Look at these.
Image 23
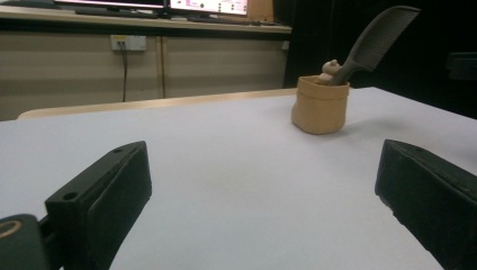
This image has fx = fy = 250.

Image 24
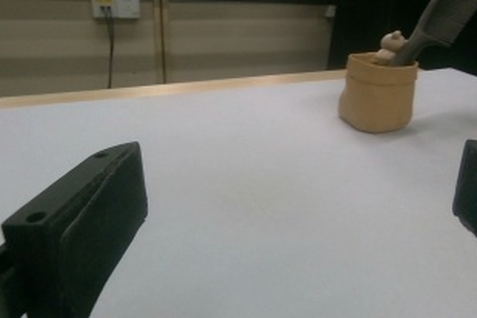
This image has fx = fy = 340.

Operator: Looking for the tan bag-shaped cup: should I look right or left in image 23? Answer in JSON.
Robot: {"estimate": "right"}
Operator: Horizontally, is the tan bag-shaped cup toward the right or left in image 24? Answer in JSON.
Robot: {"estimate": "right"}
